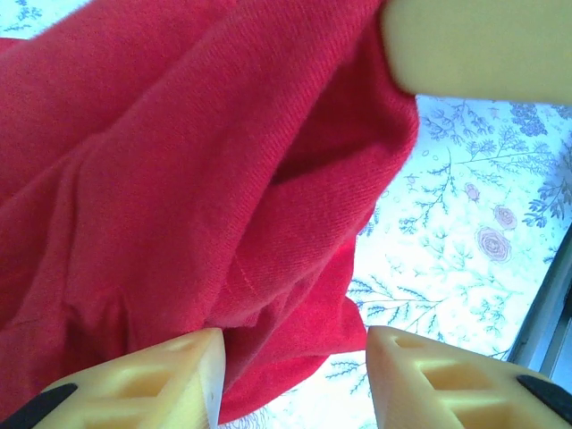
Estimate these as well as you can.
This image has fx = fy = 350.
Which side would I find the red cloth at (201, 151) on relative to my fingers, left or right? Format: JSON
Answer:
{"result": "left"}
